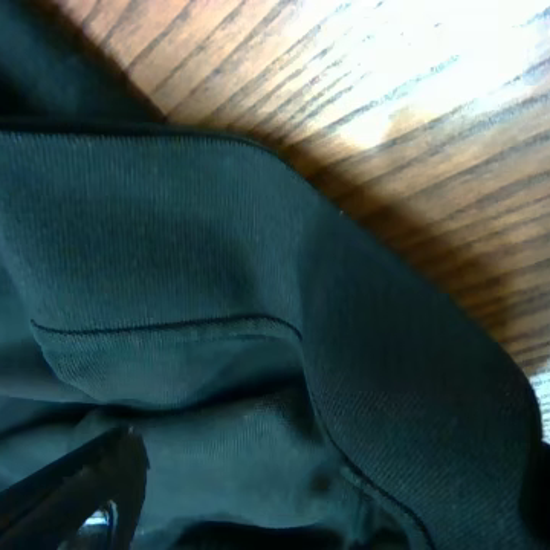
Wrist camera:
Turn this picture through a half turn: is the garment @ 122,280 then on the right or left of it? Right
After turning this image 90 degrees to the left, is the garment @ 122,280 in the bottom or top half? Bottom
